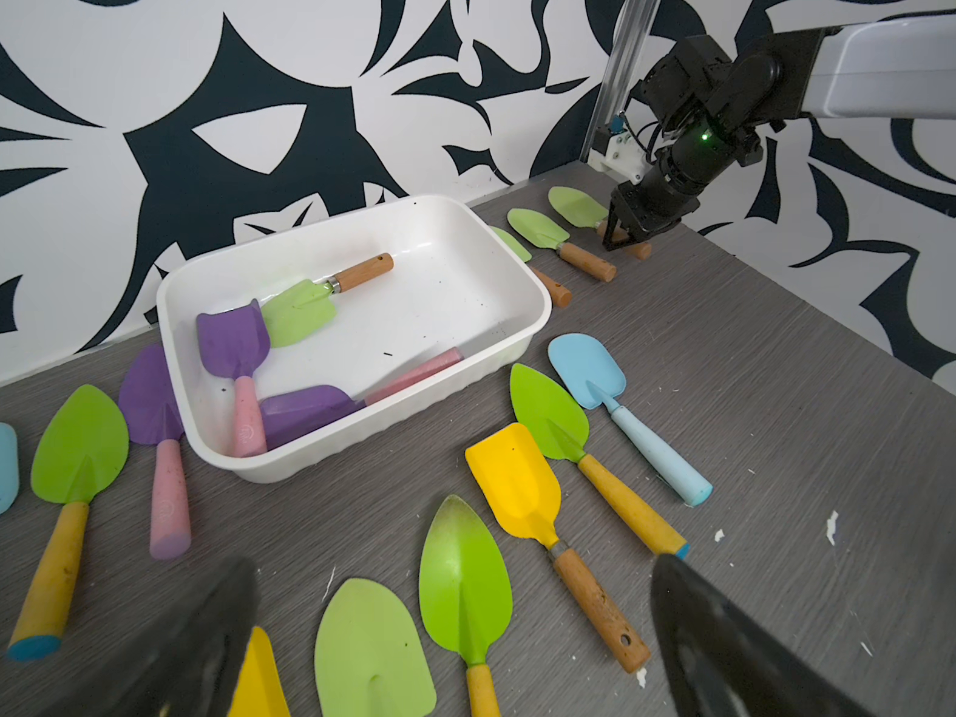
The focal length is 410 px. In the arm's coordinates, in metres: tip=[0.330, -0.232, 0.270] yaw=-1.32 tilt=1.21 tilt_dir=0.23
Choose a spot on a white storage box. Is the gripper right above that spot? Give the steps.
White storage box: pixel (458, 294)
Going straight down, the gripper lands at: (424, 689)
Gap right in the image ≈ 0.031 m
Gap up in the image ≈ 0.369 m
Image right, in the arm's axes = (cos(yaw), sin(yaw)) = (cos(-1.32), sin(-1.32)) = (0.248, -0.969)
Image up, in the arm's axes = (-sin(yaw), cos(yaw)) = (0.969, 0.248)
Move = gap right × image right + gap up × image up = 0.031 × (0.248, -0.969) + 0.369 × (0.969, 0.248) = (0.365, 0.061) m
Target = tip + move = (0.330, -0.232) + (0.365, 0.061) = (0.695, -0.171) m
Distance to move = √(0.365² + 0.061²) = 0.370 m
Lined up (within 0.02 m)? 0.370 ≥ 0.02, so no
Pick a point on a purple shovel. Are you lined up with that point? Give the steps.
Purple shovel: pixel (146, 400)
Going straight down, the gripper lands at: (424, 689)
Gap right in the image ≈ -0.277 m
Gap up in the image ≈ 0.204 m
Image right, in the arm's axes = (cos(yaw), sin(yaw)) = (cos(-1.32), sin(-1.32)) = (0.248, -0.969)
Image up, in the arm's axes = (-sin(yaw), cos(yaw)) = (0.969, 0.248)
Move = gap right × image right + gap up × image up = -0.277 × (0.248, -0.969) + 0.204 × (0.969, 0.248) = (0.129, 0.319) m
Target = tip + move = (0.330, -0.232) + (0.129, 0.319) = (0.459, 0.087) m
Distance to move = √(0.129² + 0.319²) = 0.344 m
Lined up (within 0.02 m)? 0.344 ≥ 0.02, so no
